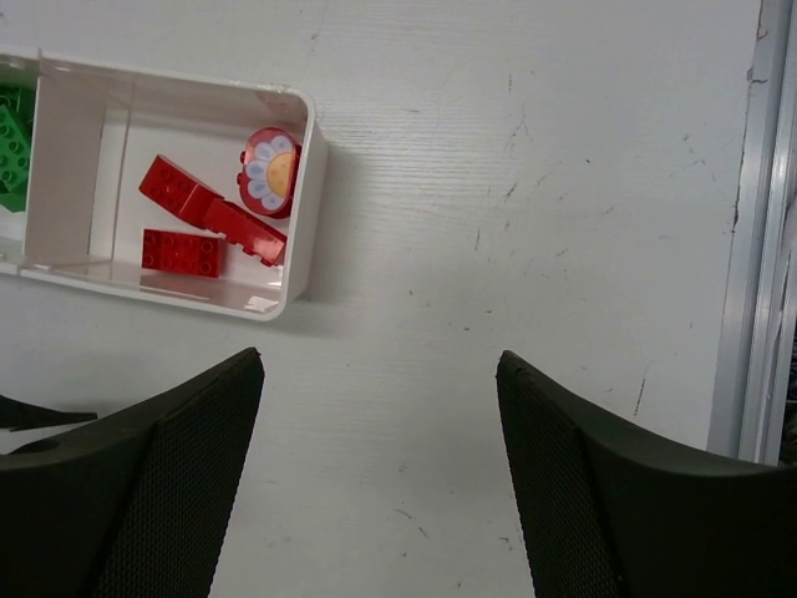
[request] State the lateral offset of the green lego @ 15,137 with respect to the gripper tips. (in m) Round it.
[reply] Left: 0.29 metres
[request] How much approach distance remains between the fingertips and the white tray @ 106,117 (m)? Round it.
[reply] About 0.28 metres
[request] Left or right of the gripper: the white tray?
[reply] Left
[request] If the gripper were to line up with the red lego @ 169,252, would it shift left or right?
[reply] Left
